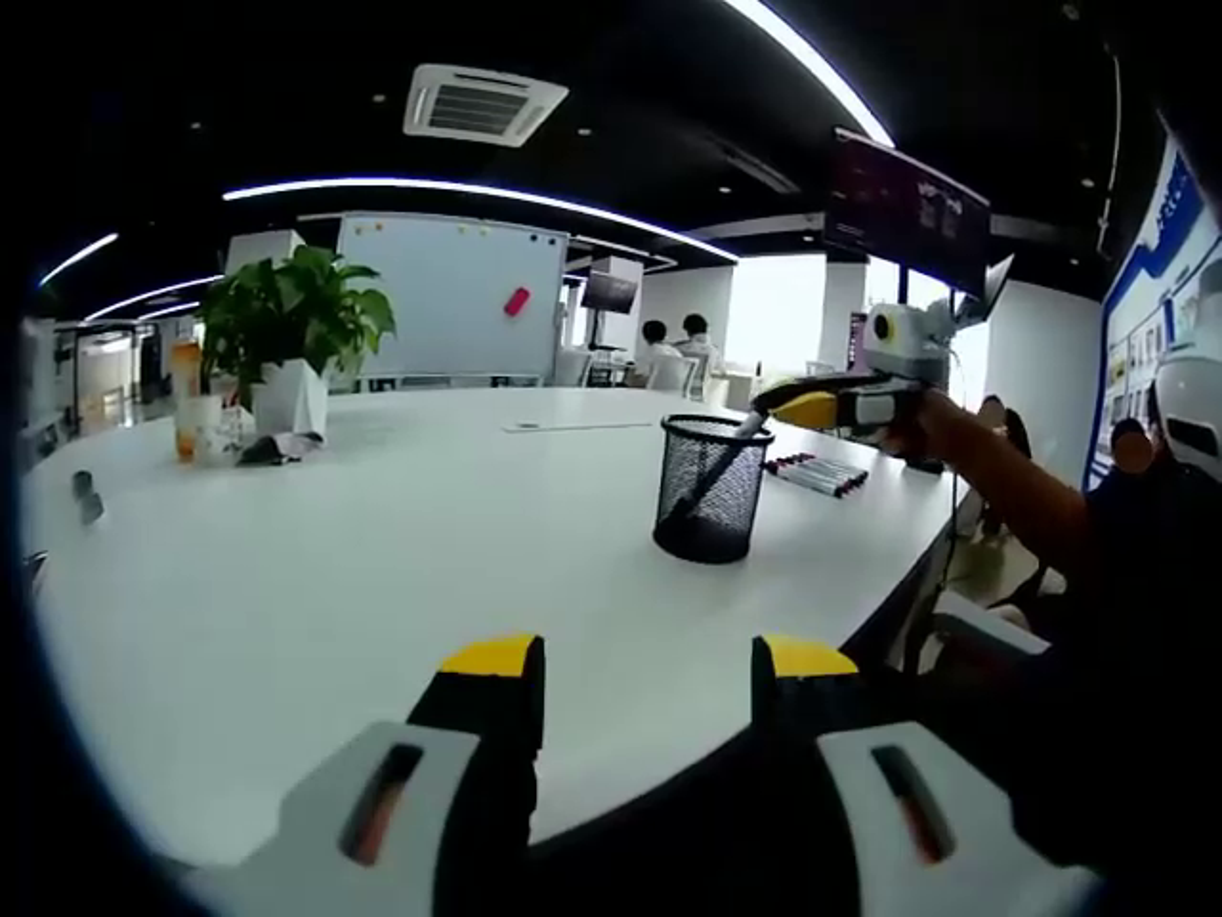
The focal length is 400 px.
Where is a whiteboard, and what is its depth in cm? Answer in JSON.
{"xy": [451, 272], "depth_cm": 121.4}
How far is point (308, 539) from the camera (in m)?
0.242
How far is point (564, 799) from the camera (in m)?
0.111
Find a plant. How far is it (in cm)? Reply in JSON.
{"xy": [325, 333], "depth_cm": 41.1}
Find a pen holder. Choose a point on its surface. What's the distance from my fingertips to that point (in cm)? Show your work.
Where the fingertips would meet: pixel (628, 619), depth ≈ 12.4 cm
Pen holder: pixel (711, 467), depth ≈ 28.0 cm
Forward = object depth − fingertip depth = 28.0 − 12.4 = 15.6 cm
Right of the fingertips ≈ 5.5 cm
Down from the fingertips ≈ -4.9 cm
Straight-line distance = √(forward² + right² + down²) = √(15.6² + 5.5² + (-4.9)²) = 17.3 cm
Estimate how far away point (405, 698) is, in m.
0.141
